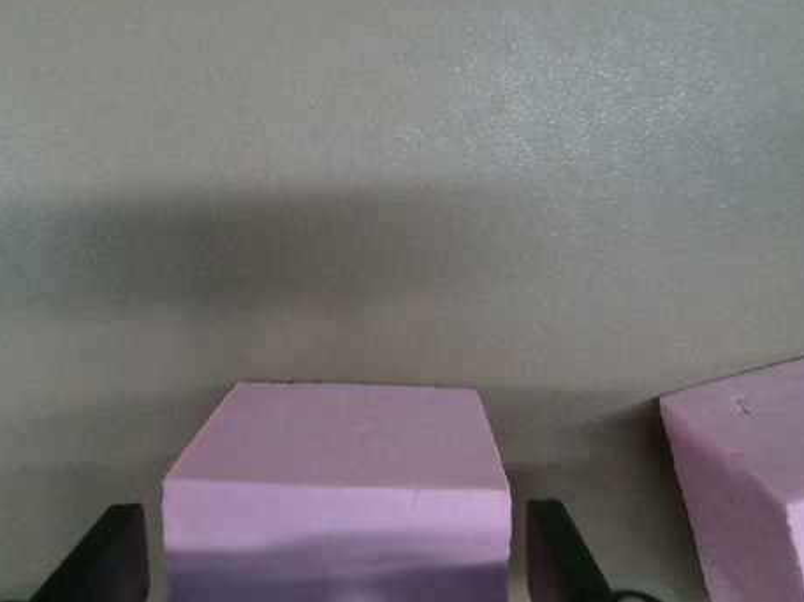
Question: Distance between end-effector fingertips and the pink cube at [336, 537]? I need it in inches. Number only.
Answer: 1.8

